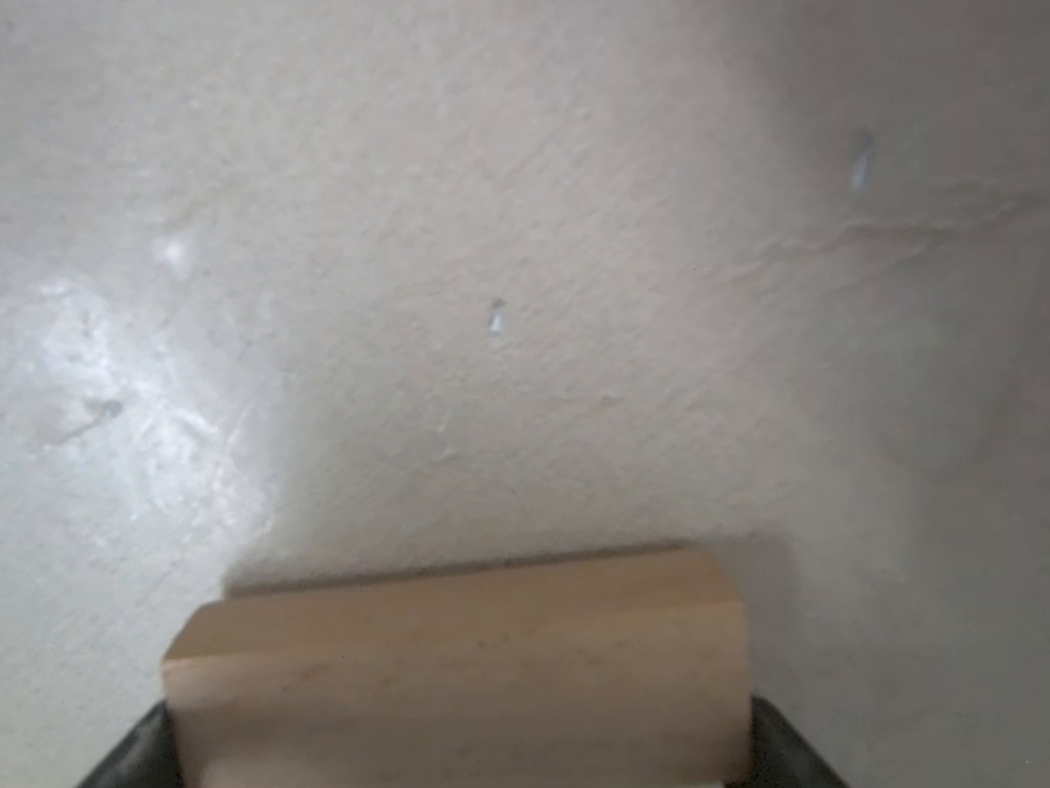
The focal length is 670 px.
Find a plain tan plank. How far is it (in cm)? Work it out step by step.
Location: (552, 681)
Opposite edges: (173, 717), (748, 661)
Size in the image = √((748 − 173)² + (717 − 661)²) = 578 px
Real size ≈ 7.4 cm
Distance from the camera = focal length × real size / size in the image = 670 × 7.4 / 578 = 8.6 cm
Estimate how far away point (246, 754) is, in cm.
8.8
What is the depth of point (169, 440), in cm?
10.0
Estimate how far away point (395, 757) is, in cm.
8.7
